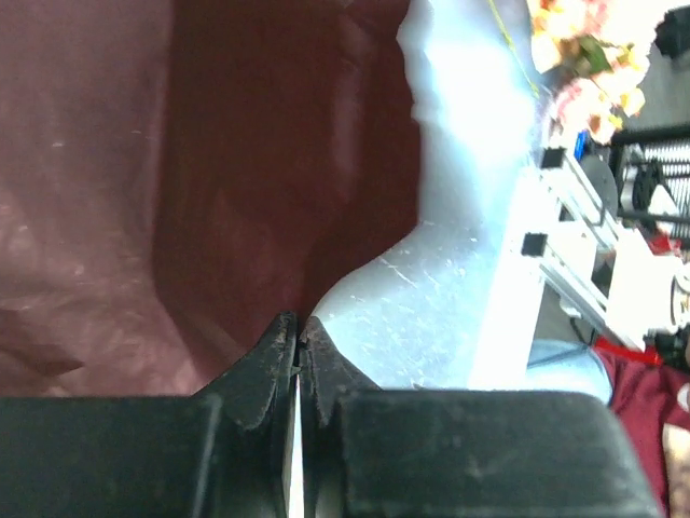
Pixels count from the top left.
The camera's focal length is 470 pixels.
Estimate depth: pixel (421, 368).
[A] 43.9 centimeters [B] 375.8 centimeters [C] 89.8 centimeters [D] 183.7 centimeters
[A]
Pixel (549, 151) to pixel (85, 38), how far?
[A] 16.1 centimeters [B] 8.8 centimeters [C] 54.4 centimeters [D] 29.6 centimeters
[C]
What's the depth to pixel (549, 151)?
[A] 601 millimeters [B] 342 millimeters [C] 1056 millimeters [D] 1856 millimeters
[A]
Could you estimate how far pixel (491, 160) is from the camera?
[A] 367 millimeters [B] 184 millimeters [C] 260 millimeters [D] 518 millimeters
[D]
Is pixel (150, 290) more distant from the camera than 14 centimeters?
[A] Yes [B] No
[A]
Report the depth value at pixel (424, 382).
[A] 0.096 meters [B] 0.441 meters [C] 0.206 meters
[B]
